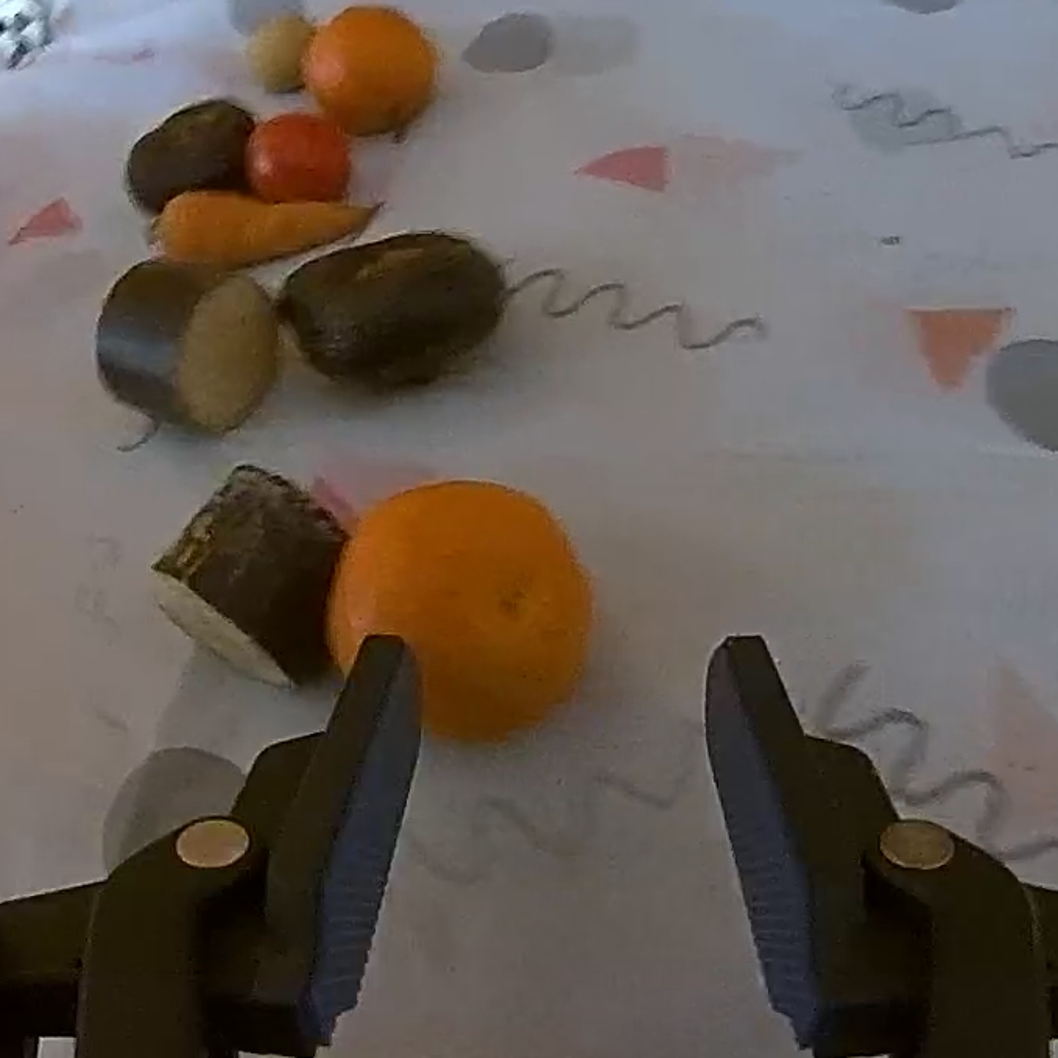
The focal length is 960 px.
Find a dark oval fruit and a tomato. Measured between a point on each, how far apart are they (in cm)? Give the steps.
Dark oval fruit: at (396, 309), depth ≈ 19.2 cm
Tomato: at (298, 156), depth ≈ 24.8 cm
Gap across the image ≈ 6.1 cm
Depth gap = 24.8 - 19.2 = 5.6 cm
Straight-line distance = √(gap across the image² + depth gap²) = √(6.1² + 5.6²) = 8.3 cm
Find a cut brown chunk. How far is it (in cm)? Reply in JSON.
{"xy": [256, 592], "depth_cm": 14.5}
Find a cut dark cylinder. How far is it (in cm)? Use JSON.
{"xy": [186, 343], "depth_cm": 18.5}
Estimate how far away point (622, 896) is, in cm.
13.0
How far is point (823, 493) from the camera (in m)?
0.175
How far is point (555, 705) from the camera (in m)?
0.154
